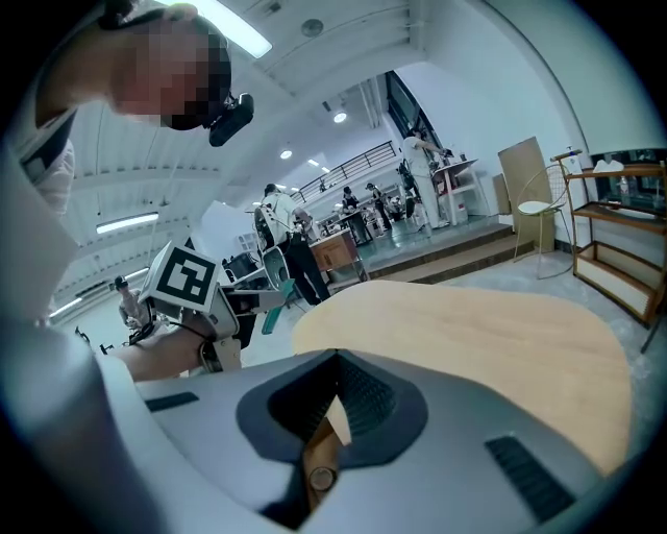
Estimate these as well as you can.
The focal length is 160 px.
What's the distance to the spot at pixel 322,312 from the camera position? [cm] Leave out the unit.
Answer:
71
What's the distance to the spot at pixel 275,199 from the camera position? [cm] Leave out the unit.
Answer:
151
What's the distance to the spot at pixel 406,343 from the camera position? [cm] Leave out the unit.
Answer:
34
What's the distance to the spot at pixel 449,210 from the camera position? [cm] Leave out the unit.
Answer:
187
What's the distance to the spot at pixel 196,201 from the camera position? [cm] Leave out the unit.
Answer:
254
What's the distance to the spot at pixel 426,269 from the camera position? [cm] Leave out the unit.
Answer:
145
